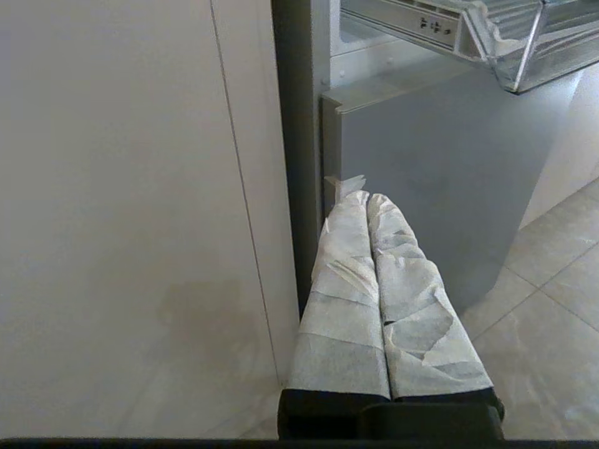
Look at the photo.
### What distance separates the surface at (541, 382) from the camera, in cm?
approximately 119.2 centimetres

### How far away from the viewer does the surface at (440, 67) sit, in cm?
approximately 65.7 centimetres

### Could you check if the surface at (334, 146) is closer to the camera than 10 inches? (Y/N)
N

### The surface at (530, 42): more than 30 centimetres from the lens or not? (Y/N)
Y

